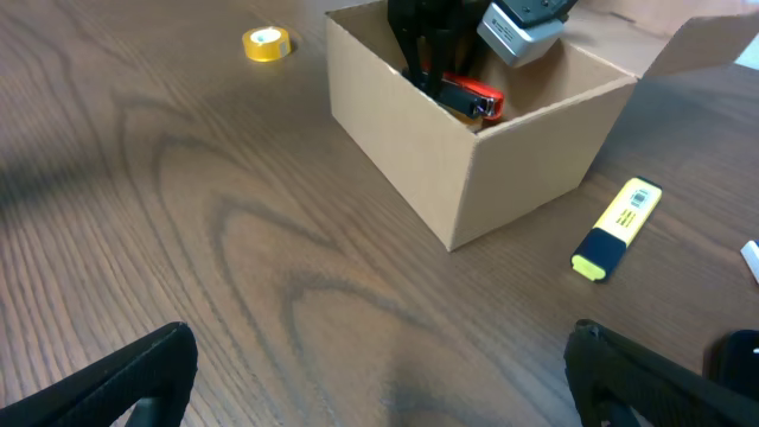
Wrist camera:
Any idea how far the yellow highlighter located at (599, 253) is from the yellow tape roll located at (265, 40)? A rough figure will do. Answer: 411 mm
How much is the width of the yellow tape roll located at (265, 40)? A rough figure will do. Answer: 53 mm
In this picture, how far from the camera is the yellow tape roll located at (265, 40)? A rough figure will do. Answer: 450 mm
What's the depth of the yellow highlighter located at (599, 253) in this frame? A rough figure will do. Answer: 254 mm
